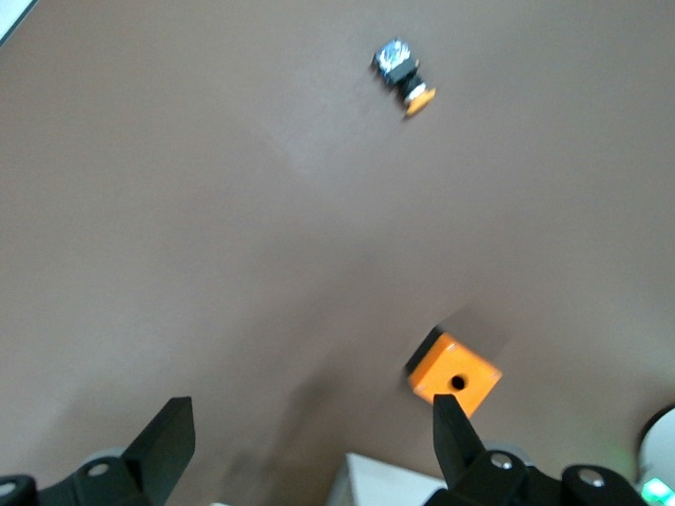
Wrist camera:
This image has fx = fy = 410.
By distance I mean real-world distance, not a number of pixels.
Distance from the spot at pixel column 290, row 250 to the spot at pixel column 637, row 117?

About 46.2 cm.

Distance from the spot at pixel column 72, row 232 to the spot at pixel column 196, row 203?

About 15.4 cm.

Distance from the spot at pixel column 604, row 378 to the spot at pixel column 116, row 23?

About 76.0 cm.

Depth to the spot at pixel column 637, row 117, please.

About 50.3 cm.

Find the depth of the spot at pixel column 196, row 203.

About 49.1 cm.

